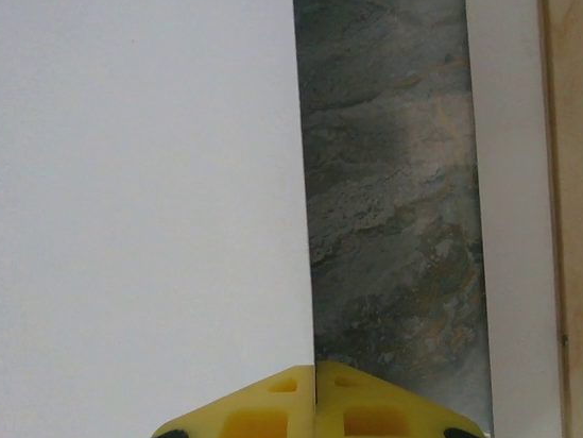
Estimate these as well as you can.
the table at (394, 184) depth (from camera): 0.181 m
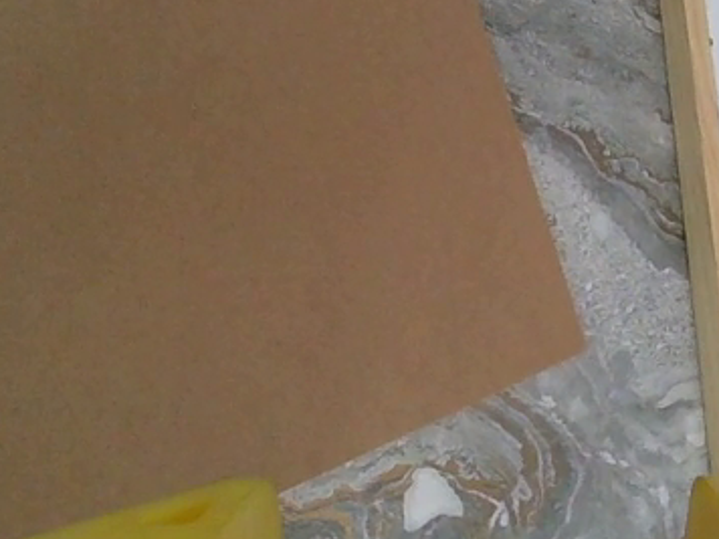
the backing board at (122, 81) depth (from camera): 0.224 m
